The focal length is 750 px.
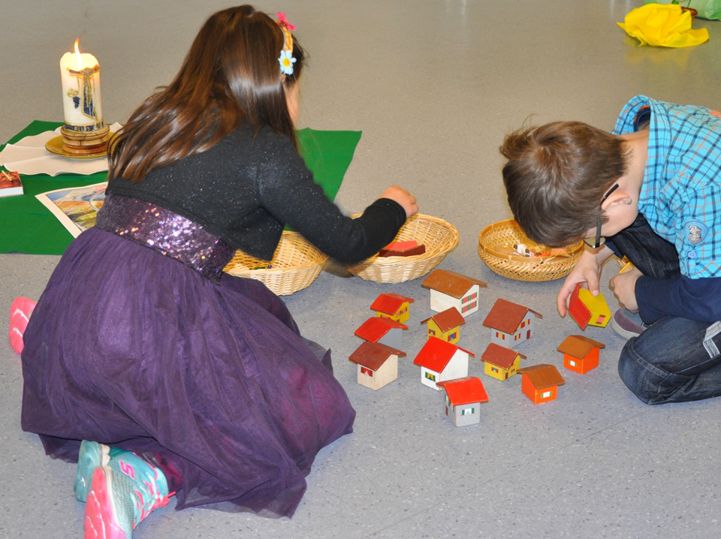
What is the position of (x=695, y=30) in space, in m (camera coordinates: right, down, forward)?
(1.55, -1.11, 3.48)

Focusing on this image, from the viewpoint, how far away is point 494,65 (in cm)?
323

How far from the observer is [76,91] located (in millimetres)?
2283

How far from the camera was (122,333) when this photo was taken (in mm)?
1119

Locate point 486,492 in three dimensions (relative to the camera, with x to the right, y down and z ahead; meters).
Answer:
(0.20, 0.35, 1.17)

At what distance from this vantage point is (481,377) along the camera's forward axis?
4.69 ft

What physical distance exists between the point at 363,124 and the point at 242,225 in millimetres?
1573

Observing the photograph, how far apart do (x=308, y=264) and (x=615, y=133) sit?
2.19 feet

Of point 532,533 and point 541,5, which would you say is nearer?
point 532,533

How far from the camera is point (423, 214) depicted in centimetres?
196

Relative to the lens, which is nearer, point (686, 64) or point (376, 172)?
point (376, 172)

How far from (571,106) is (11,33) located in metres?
2.84

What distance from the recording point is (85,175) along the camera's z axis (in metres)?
2.31

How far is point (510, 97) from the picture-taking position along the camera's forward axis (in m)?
2.88

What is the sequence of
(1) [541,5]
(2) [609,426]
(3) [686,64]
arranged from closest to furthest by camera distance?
(2) [609,426]
(3) [686,64]
(1) [541,5]

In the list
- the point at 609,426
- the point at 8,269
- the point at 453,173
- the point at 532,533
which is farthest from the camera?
the point at 453,173

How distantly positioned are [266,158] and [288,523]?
543 millimetres

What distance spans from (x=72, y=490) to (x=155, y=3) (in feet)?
12.7

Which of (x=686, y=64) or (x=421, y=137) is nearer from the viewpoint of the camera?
(x=421, y=137)

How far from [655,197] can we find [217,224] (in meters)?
0.70

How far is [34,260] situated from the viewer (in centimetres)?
184

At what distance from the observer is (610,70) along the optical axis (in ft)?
10.2

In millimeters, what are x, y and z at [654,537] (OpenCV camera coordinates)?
(421, 385, 1078)
